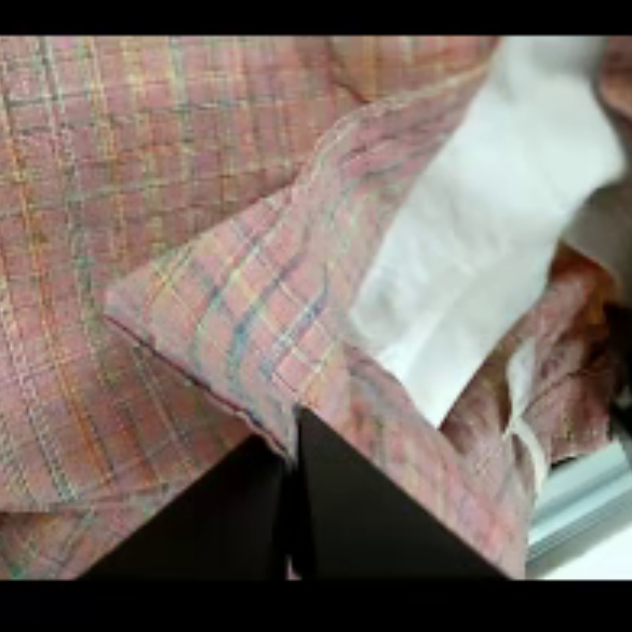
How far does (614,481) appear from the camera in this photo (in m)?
0.392

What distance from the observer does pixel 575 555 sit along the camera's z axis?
0.386 meters

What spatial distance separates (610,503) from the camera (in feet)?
1.289

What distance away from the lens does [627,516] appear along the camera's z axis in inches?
15.56
